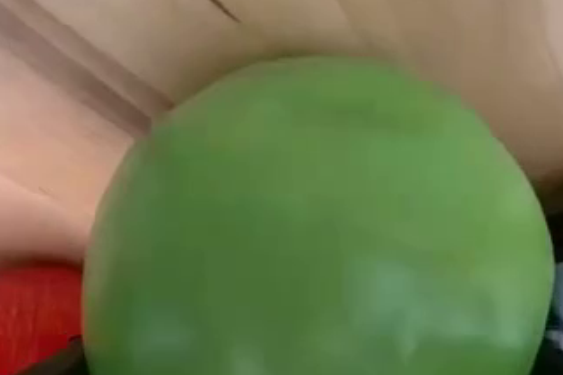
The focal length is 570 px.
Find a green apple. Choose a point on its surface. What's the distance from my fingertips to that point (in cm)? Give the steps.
Where the fingertips would meet: pixel (313, 356), depth: about 10.9 cm
Green apple: pixel (321, 264), depth: about 7.2 cm
Forward = object depth - fingertip depth = 7.2 - 10.9 = -3.7 cm
Right of the fingertips: about -0.3 cm
Down from the fingertips: about -1.8 cm
Total distance = sqrt(forward^2 + right^2 + down^2) = sqrt((-3.7)^2 + (-0.3)^2 + (-1.8)^2) = 4.1 cm
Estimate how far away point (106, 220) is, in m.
0.085
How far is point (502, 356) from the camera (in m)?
0.079
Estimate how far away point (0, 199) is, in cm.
14.3
